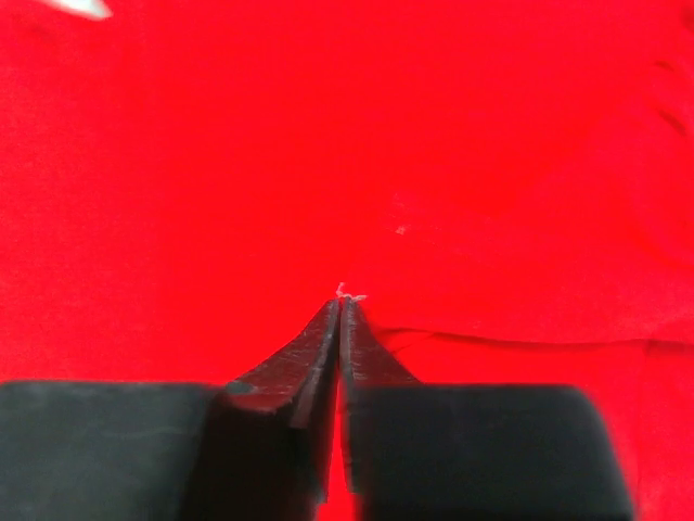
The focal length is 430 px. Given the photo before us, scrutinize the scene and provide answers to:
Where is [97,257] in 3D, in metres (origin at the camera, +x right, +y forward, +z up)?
(-0.119, 0.195, 0.000)

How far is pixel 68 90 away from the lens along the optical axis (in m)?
0.186

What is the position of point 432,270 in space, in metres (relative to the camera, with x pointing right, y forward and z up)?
(0.034, 0.190, -0.006)

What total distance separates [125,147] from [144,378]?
0.354ft

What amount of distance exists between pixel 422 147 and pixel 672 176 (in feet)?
0.377

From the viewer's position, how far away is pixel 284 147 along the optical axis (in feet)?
0.625

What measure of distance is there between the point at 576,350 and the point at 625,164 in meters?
0.087

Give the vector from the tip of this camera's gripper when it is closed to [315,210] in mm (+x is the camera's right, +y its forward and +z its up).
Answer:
(-13, 45, 40)

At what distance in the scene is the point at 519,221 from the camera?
0.635 feet

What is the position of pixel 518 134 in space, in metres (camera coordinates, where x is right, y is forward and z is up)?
(0.073, 0.190, 0.055)

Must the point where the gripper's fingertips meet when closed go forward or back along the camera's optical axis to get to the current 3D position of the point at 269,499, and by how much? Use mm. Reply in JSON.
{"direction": "back", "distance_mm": 96}

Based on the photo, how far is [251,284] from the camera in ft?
0.648

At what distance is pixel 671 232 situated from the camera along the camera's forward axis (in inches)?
7.63

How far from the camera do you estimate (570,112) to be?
18.8 centimetres

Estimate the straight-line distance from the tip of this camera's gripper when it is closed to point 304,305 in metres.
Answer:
0.053

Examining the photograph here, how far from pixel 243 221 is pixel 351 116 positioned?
2.67 inches

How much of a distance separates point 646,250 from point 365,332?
15.7 centimetres

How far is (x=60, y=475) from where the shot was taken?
3.0 cm

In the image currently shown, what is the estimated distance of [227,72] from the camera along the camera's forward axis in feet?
0.612

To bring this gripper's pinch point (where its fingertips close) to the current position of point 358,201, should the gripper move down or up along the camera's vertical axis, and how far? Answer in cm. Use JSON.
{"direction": "up", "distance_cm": 4.4}

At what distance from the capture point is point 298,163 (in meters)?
0.191

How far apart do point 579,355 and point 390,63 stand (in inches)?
6.24
